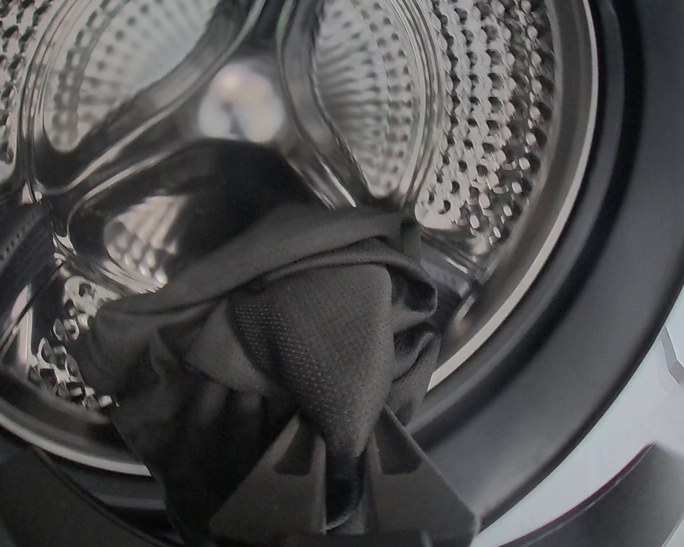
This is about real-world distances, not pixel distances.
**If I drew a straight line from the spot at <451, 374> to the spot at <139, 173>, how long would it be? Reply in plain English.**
The distance separating the spot at <451, 374> and the spot at <139, 173> is roughly 29.2 cm.

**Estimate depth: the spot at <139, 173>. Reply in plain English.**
The spot at <139, 173> appears at a camera distance of 15.6 cm.

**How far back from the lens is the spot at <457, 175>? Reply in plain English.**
The spot at <457, 175> is at a depth of 24.3 cm.

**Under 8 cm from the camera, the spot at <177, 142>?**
no

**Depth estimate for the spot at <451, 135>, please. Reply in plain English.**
The camera is separated from the spot at <451, 135> by 23.1 cm.

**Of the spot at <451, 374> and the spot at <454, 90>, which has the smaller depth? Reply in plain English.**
Of the spot at <451, 374> and the spot at <454, 90>, the shallower in depth is the spot at <451, 374>.

